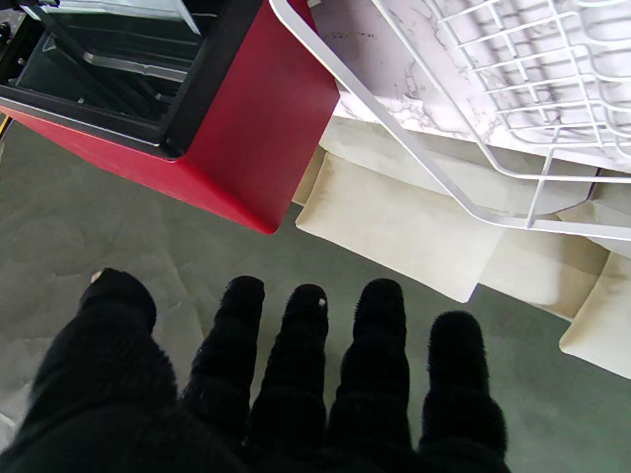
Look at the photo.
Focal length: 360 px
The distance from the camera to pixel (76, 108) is 26.6 centimetres.
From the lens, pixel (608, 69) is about 28.7 centimetres away.
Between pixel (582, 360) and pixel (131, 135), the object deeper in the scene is pixel (582, 360).
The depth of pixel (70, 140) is 36.3 centimetres.
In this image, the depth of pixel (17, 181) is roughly 78.3 centimetres.
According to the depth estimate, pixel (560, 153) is 38.8 centimetres from the camera.
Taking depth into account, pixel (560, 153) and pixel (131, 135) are 39.8 centimetres apart.
